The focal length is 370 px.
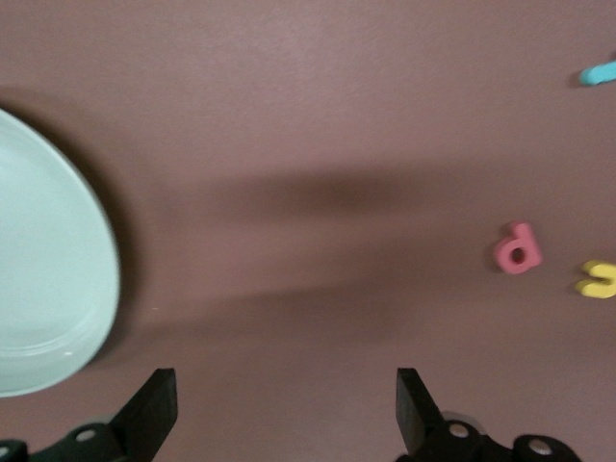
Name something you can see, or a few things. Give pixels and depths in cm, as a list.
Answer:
- green plate [48, 289]: 24.9 cm

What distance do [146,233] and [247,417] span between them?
0.522 ft

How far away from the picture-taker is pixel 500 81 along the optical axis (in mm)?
216

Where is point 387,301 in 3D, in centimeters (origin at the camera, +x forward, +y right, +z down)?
(25.8, 5.3, 4.6)

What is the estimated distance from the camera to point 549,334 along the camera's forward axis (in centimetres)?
26.5

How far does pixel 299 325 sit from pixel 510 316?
5.85 inches

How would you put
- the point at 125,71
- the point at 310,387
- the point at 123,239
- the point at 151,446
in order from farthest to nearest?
the point at 310,387 > the point at 123,239 > the point at 125,71 > the point at 151,446

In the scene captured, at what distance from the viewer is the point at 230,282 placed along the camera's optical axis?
0.253 m

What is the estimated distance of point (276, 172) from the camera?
0.760 ft

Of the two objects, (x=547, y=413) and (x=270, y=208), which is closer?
(x=270, y=208)

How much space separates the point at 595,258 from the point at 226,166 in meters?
0.251

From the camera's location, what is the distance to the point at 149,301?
0.257m

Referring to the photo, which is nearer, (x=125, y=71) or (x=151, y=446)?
(x=151, y=446)

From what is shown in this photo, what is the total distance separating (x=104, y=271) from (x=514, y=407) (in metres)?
0.311

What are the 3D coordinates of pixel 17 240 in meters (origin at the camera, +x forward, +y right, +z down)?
(0.240, -0.190, 0.003)

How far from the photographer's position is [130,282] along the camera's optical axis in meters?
0.253

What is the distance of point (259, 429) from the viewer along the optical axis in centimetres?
29.0

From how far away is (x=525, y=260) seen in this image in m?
0.242
